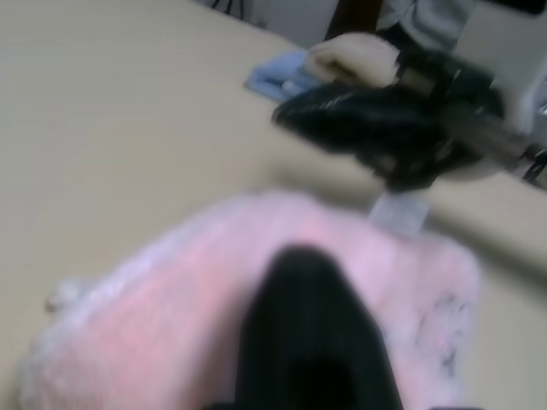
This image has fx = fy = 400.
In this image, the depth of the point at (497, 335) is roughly 23.0 cm.
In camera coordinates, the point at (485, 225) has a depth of 35.2 cm.
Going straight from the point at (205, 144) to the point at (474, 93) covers 19.4 cm.
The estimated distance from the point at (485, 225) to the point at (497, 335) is 14.5 cm.
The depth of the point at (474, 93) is 19.1 cm.
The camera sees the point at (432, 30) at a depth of 105.5 cm.
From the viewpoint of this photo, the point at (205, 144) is 31.8 cm away.
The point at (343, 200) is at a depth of 31.0 cm.
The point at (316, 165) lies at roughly 34.8 cm from the camera.
